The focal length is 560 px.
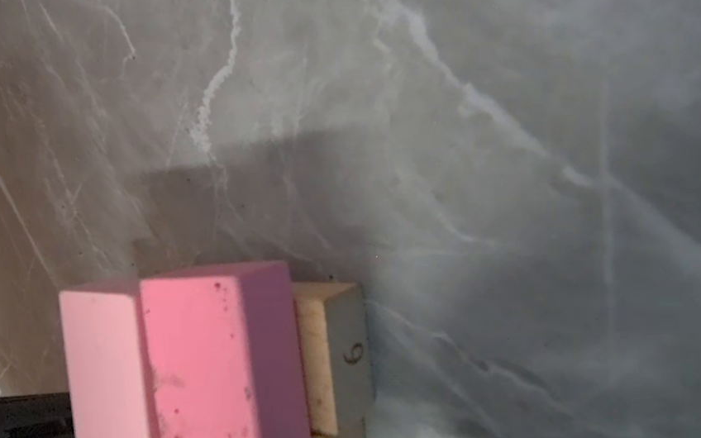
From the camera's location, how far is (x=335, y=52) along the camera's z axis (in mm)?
114

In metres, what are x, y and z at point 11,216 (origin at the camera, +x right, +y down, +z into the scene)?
(-0.123, -0.001, 0.194)

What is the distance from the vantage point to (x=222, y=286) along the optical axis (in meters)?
0.097

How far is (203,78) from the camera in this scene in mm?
135

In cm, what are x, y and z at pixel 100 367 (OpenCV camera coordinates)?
(-5.5, 3.0, 11.9)

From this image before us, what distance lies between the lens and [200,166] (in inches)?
5.48

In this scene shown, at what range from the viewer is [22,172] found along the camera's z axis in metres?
0.187

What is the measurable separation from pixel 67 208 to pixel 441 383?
131mm

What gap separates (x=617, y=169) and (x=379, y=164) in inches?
1.67

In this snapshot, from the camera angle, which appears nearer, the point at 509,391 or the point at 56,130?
the point at 509,391

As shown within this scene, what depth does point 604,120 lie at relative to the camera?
0.089 metres

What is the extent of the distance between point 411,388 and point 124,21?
117mm

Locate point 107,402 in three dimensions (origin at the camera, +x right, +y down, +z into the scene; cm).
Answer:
(-5.3, 3.7, 11.9)

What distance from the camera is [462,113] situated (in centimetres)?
10.1

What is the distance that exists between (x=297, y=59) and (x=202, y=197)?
43 millimetres

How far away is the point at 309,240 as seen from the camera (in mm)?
123

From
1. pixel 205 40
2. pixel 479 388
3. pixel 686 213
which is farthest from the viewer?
pixel 205 40

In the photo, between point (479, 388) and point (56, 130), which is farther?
point (56, 130)

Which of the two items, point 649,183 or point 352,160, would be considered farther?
point 352,160

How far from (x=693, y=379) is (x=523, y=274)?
2.8 cm

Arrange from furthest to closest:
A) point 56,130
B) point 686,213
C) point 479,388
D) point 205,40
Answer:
point 56,130, point 205,40, point 479,388, point 686,213

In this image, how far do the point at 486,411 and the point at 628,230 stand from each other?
40 millimetres

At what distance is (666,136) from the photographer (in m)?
0.085
